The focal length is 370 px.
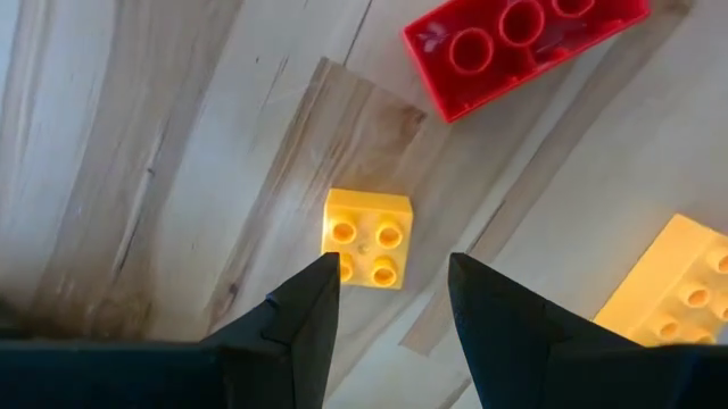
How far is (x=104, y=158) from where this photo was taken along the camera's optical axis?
149 millimetres

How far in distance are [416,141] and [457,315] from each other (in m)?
0.070

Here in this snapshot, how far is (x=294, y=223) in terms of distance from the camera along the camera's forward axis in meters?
0.156

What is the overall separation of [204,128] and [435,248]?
0.105 metres

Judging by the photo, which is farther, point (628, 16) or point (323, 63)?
point (323, 63)

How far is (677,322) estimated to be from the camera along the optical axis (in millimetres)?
141

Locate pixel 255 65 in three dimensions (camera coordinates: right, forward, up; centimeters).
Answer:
(-4.1, 13.3, 5.2)

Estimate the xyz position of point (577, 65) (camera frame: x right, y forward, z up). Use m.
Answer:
(0.076, 0.131, 0.051)

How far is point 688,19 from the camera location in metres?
0.127

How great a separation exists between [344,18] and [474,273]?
0.097m

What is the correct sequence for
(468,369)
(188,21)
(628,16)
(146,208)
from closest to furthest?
(628,16) < (188,21) < (146,208) < (468,369)

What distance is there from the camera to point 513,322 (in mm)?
70

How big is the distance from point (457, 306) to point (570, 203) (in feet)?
0.270

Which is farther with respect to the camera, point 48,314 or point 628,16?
point 48,314

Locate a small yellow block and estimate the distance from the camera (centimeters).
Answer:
(366, 238), 13.5 centimeters

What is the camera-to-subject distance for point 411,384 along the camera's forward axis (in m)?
0.186

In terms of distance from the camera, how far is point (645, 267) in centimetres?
15.2

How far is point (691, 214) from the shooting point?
150 mm
